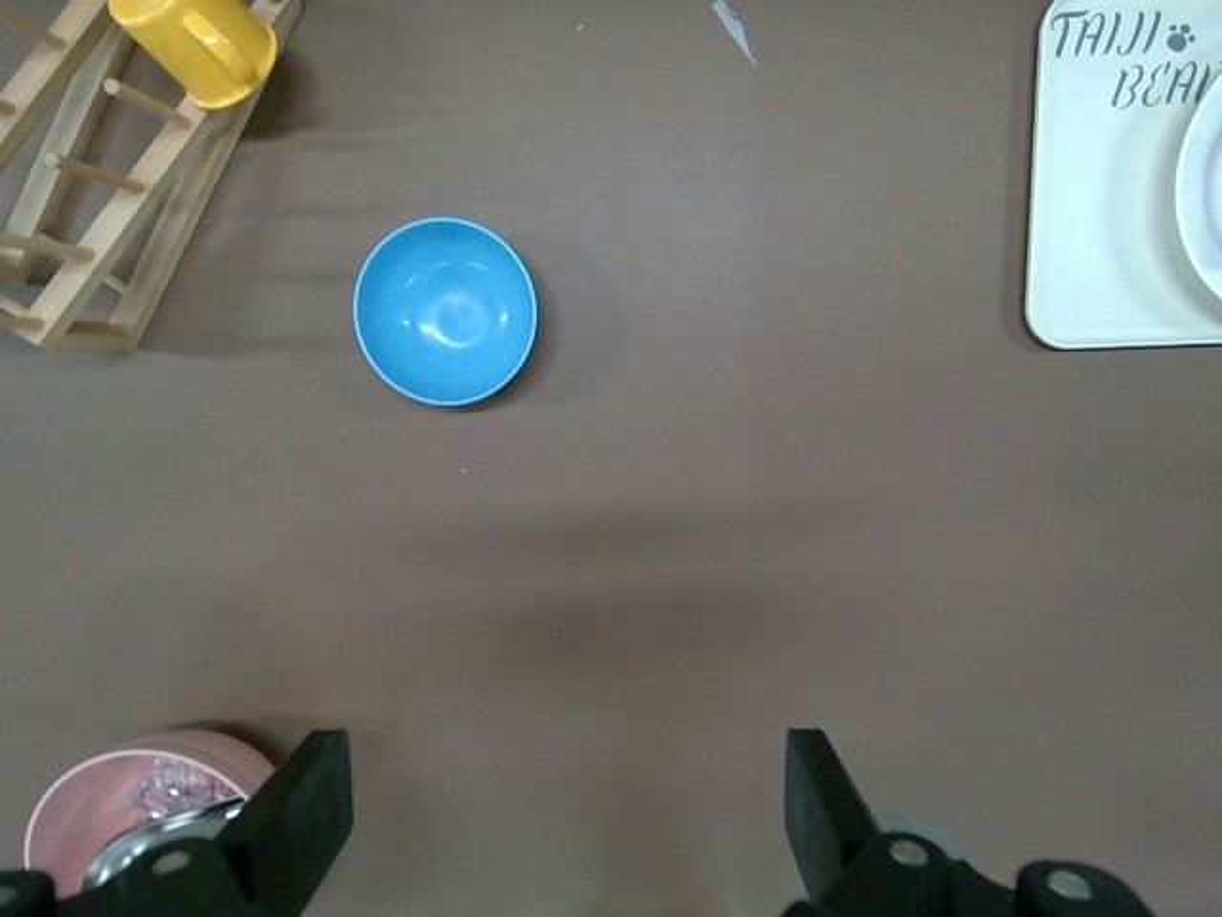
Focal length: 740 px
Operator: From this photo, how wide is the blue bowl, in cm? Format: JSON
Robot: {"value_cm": 13.3}
